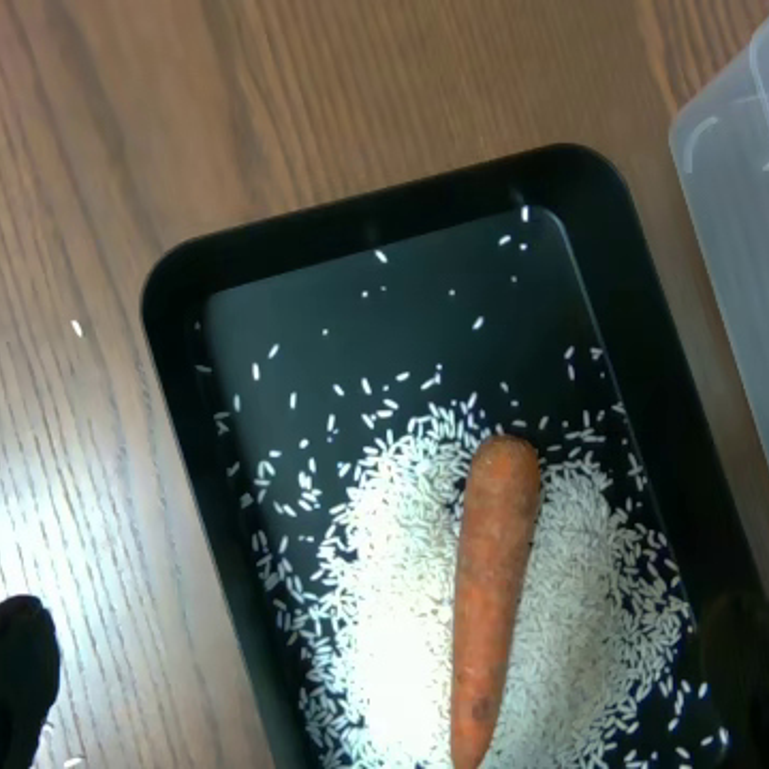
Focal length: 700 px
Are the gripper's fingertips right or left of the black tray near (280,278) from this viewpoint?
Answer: right
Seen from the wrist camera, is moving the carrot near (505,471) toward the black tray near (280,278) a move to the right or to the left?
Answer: left
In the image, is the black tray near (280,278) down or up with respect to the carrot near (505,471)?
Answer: up
